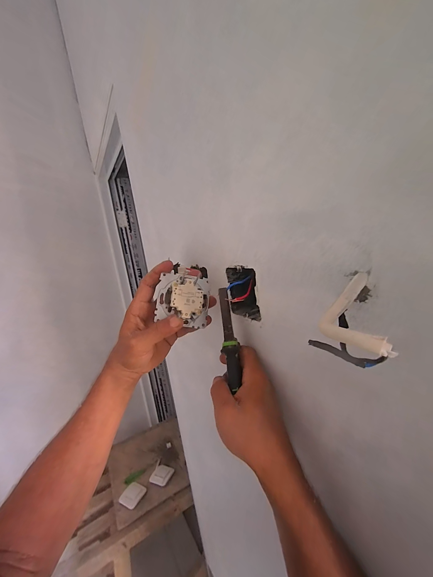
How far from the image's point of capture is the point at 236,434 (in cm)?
22.7

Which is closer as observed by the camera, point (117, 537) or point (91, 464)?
point (91, 464)

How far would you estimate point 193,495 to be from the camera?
2.894 feet

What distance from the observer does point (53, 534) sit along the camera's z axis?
0.858 feet

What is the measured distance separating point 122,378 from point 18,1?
1522 millimetres

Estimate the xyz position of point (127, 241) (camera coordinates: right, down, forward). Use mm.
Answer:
(-464, -243, 1241)

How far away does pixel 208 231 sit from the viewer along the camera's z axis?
0.343 metres

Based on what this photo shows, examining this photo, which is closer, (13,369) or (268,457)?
(268,457)

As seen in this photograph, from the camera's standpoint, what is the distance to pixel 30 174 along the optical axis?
1.068m

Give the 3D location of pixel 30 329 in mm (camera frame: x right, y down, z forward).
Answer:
(-903, 201, 1160)

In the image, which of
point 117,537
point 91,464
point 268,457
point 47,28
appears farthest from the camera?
point 47,28

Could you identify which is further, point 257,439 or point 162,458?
point 162,458

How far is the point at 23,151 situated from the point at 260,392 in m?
1.382

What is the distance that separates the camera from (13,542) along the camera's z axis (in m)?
0.242

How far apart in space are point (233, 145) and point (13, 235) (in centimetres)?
124.5

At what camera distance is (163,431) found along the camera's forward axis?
1199 millimetres

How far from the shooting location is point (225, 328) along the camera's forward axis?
0.286 metres

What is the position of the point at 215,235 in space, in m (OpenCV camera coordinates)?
(-0.001, -0.072, 0.327)

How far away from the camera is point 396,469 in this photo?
183mm

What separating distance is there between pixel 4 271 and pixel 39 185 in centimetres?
42.7

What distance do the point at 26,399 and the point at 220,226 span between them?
1.435 m

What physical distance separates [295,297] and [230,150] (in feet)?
0.591

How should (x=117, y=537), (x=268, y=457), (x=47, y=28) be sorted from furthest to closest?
(x=47, y=28)
(x=117, y=537)
(x=268, y=457)
